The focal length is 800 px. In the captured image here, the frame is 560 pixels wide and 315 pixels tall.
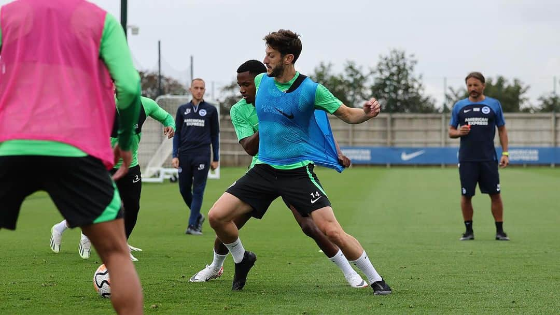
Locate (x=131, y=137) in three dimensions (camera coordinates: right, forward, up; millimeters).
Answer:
(-762, 4117, 105)

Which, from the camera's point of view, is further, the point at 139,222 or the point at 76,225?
the point at 139,222

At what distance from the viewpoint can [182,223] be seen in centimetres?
1335

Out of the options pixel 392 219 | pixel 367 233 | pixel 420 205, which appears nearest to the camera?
pixel 367 233

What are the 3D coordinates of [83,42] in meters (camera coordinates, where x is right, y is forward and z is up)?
(-0.94, 3.85, 0.55)

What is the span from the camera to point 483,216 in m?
14.8

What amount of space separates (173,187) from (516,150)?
2508cm

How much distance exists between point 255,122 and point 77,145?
3200 mm

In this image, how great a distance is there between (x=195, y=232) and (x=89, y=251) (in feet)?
10.5

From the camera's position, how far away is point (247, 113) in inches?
269

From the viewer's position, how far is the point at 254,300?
601 cm

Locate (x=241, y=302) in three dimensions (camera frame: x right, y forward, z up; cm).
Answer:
(-28, 592, -107)

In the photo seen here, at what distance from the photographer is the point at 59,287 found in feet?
21.3

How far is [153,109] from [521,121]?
39.1 meters

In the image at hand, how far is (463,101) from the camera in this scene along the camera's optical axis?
10984mm

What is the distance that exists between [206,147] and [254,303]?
6.17 meters

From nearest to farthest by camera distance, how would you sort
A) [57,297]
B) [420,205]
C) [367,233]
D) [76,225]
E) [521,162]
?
[76,225], [57,297], [367,233], [420,205], [521,162]

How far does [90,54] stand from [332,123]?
4121 centimetres

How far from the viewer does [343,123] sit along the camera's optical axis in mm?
45781

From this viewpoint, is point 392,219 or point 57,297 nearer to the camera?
point 57,297

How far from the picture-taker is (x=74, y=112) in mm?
3791

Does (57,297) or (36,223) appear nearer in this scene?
(57,297)

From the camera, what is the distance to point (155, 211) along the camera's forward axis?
51.7ft
